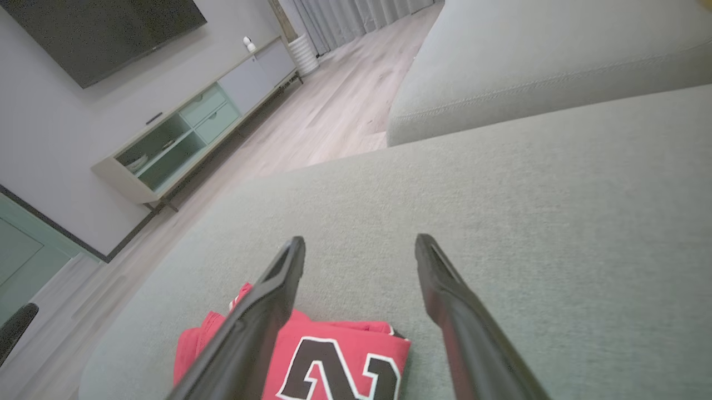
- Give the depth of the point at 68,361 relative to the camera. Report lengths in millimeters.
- about 1229 mm
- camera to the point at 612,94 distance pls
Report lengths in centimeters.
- about 39.8 cm
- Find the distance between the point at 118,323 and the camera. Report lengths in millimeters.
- about 448 mm
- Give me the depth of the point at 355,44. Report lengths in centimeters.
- about 329.6 cm
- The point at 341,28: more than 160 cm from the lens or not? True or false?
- true
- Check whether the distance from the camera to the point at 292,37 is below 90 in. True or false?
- false
